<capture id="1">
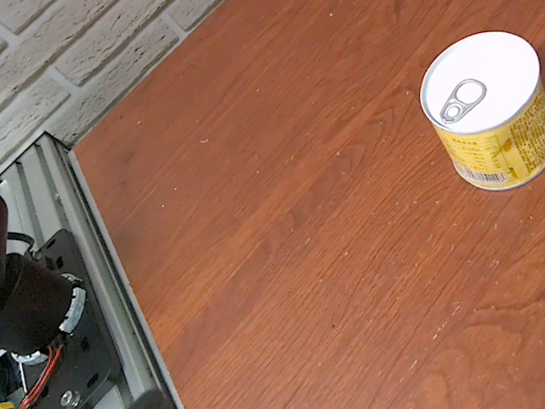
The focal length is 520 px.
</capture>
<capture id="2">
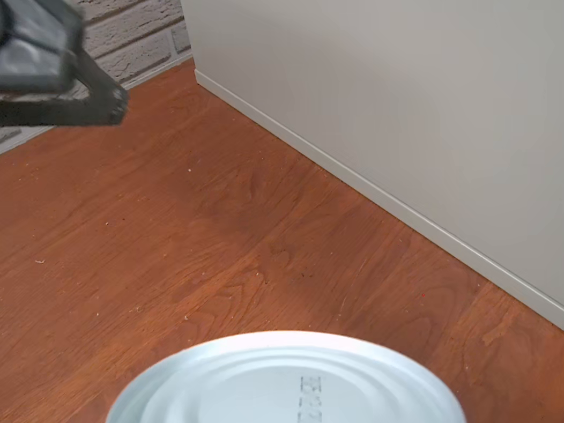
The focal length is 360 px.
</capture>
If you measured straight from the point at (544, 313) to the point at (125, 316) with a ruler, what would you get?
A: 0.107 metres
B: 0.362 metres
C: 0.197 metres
B
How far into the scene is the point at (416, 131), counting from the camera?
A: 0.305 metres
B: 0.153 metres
A
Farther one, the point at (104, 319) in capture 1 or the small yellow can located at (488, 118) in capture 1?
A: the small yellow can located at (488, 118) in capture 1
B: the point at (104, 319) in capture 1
B
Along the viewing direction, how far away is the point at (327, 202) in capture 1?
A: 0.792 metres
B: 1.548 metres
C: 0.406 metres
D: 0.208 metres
C
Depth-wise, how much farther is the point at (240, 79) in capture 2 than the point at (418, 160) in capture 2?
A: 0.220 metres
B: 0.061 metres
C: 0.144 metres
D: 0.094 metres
C
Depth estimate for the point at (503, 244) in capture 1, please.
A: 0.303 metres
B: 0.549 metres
A
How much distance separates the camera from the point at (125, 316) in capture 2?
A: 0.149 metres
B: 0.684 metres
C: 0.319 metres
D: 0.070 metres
C
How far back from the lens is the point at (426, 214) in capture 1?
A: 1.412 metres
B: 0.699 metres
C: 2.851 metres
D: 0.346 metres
D
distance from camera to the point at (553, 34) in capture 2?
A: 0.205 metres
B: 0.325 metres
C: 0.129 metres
A
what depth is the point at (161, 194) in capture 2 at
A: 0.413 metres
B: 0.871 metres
A
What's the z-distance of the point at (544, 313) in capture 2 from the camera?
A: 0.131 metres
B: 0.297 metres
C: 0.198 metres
B
